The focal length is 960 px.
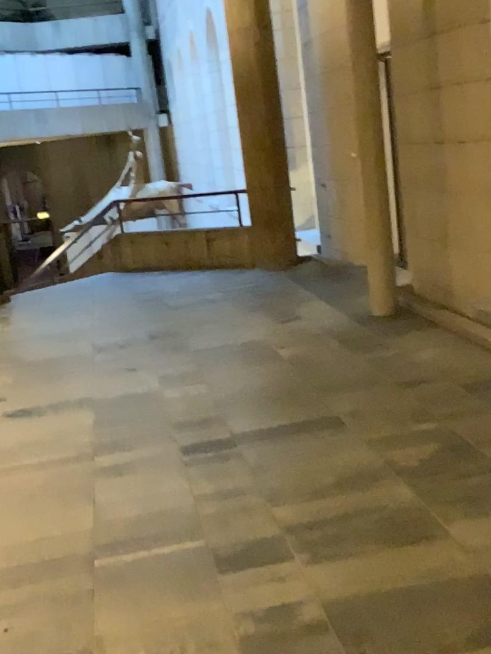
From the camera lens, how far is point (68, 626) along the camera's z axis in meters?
3.27

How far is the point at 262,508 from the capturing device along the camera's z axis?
4.11 metres

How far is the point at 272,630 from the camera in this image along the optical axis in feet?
10.0

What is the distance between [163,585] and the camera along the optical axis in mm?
3497

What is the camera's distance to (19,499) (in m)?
4.58

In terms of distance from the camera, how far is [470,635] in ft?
9.43

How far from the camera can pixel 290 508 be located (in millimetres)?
4071
